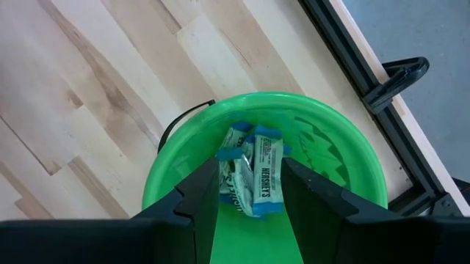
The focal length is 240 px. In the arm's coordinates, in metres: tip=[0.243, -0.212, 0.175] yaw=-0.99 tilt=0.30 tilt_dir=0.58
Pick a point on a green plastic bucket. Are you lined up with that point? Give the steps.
Green plastic bucket: at (332, 149)
Where the gripper would land: (243, 139)
Error right in the picture ≈ 0.069 m
Error up in the picture ≈ -0.001 m
Picture right, in the arm's axes = (cos(yaw), sin(yaw)) = (cos(-0.99), sin(-0.99)) = (0.549, -0.836)
Picture up, in the arm's axes = (-sin(yaw), cos(yaw)) = (0.836, 0.549)
Move = error right · picture right + error up · picture up = 0.069 · (0.549, -0.836) + (-0.001) · (0.836, 0.549) = (0.037, -0.058) m
Target = tip + move = (0.243, -0.212) + (0.037, -0.058) = (0.280, -0.270) m
Distance to move = √(0.037² + (-0.058)²) = 0.069 m
Lined up (within 0.02 m)? 0.069 ≥ 0.02, so no
